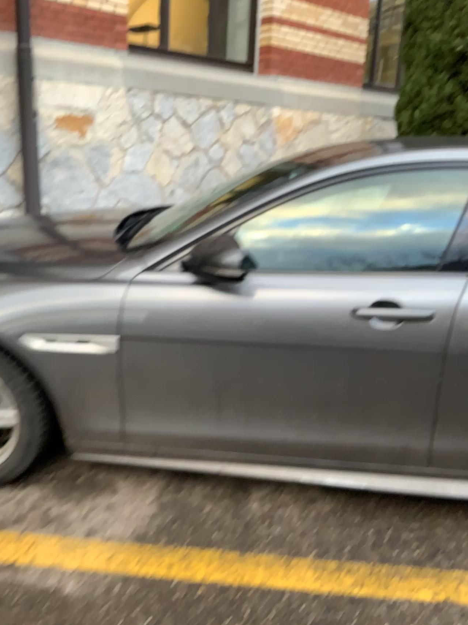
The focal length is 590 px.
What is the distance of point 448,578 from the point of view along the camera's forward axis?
6.49ft

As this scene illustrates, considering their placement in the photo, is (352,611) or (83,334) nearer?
(352,611)

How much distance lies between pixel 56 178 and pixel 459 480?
13.0 ft

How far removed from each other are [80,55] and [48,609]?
4.29 metres

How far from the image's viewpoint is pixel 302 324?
1974mm

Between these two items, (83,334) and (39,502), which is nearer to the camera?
(83,334)

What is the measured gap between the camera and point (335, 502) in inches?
92.3

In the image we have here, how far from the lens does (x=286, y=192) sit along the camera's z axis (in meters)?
2.08

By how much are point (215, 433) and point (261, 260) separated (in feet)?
2.13

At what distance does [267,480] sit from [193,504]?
314mm

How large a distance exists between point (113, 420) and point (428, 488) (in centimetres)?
116

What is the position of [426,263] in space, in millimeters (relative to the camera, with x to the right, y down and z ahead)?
(654, -166, 1994)

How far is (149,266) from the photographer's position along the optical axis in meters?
2.08

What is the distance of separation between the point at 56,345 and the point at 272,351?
764 mm

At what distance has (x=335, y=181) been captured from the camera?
208cm

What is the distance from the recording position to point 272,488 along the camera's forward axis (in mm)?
2416

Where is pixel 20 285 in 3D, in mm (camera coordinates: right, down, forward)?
(-782, -99, 2155)

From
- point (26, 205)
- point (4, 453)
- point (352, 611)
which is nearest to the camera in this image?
point (352, 611)

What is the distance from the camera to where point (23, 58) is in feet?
14.3

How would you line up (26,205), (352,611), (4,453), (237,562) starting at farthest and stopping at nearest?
(26,205), (4,453), (237,562), (352,611)

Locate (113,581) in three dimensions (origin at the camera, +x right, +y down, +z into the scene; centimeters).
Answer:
(-38, 86, 190)

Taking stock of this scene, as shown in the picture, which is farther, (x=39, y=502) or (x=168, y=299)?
(x=39, y=502)

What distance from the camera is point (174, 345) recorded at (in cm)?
203
